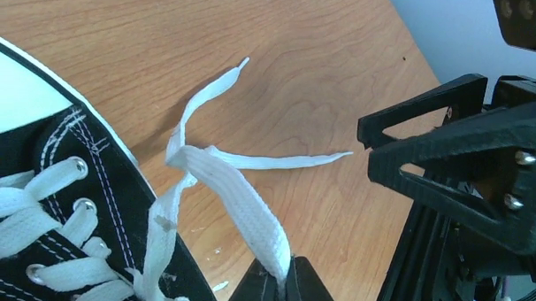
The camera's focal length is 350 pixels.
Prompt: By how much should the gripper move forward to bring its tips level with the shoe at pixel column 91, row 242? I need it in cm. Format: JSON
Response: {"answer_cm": 2.6}

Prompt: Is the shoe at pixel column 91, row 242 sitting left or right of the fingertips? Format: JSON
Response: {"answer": "left"}

